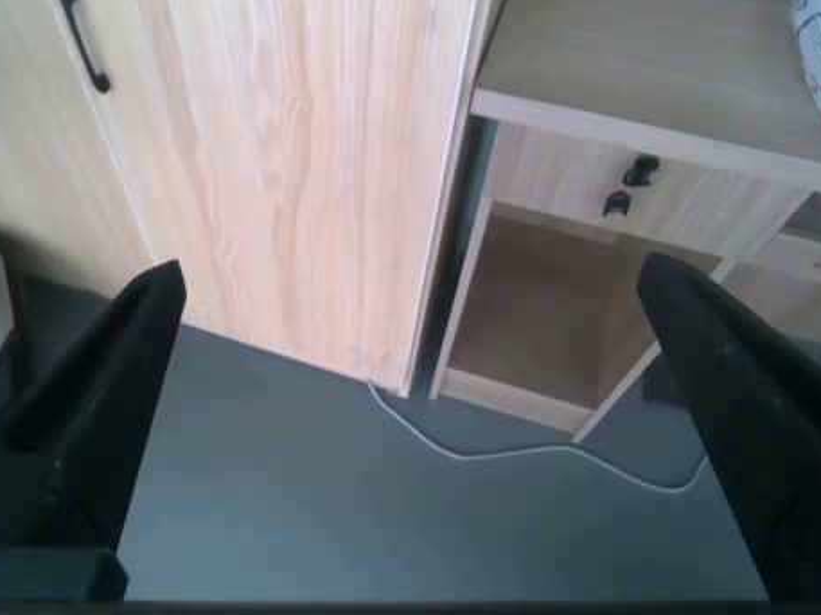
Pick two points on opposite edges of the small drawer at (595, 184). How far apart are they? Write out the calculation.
True size ≈ 28.6 cm
Edges: (492, 161), (781, 226)
Size in pixels = √((781 − 492)² + (226 − 161)²) = 296 px
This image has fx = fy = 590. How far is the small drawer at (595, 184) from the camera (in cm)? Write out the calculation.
Depth = focal length × true size / size in pixels = 590 × 28.6 / 296 = 57.0 cm
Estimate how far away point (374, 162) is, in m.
0.650
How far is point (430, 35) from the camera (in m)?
0.518
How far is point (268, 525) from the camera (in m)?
0.986
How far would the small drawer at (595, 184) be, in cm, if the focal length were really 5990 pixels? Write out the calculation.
Depth = focal length × true size / size in pixels = 5990 × 28.6 / 296 = 578.8 cm
